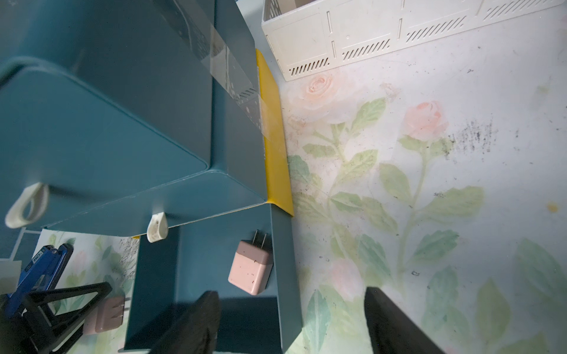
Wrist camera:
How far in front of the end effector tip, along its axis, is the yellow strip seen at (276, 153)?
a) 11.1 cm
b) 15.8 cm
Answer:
b)
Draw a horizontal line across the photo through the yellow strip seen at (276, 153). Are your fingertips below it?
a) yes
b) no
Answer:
a)
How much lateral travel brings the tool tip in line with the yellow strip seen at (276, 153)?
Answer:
Left 1.1 cm
